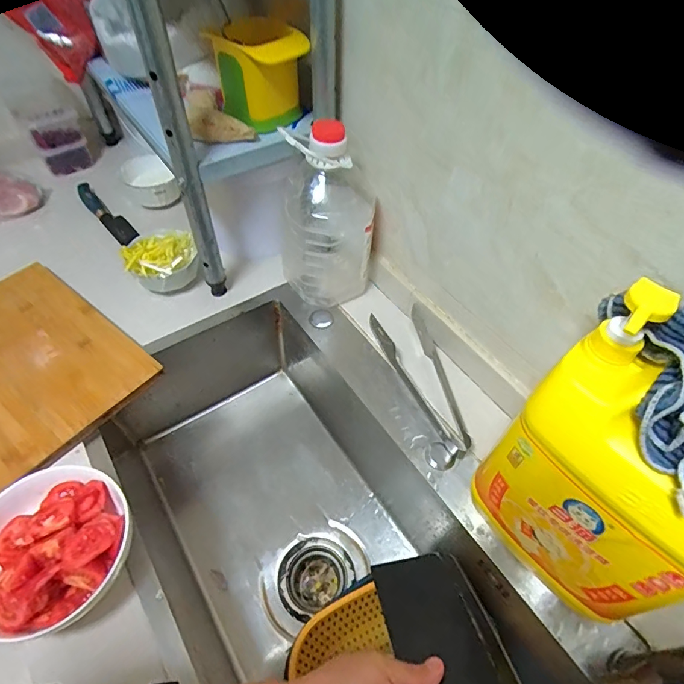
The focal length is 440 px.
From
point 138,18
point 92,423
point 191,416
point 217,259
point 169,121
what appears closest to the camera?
point 138,18

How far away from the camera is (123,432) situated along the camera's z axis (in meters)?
0.740

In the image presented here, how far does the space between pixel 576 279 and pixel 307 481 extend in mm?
519

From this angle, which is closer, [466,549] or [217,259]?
[466,549]

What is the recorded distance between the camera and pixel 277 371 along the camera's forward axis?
84.9cm

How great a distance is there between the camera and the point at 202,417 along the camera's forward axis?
2.655ft

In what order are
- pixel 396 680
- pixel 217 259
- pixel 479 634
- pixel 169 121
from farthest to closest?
pixel 217 259
pixel 169 121
pixel 479 634
pixel 396 680

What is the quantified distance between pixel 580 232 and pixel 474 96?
170mm

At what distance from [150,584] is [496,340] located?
0.491 m

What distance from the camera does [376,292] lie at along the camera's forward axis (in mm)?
745

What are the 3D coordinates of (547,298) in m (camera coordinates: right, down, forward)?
(0.223, -0.048, 0.478)

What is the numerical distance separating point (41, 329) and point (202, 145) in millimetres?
388

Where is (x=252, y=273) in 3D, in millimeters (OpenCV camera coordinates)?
(-151, -116, 748)

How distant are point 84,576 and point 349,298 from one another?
1.643 ft

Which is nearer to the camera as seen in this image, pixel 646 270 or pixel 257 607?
pixel 646 270

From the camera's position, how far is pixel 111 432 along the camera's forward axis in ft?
2.383

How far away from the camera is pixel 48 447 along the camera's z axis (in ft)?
1.772

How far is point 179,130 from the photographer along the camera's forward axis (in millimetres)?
510

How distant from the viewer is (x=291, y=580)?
653mm

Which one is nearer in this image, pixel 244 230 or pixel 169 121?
pixel 169 121

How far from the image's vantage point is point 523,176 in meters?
0.432

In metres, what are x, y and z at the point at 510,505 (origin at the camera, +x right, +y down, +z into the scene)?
(0.166, 0.162, 0.436)

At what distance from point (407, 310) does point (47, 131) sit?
743mm
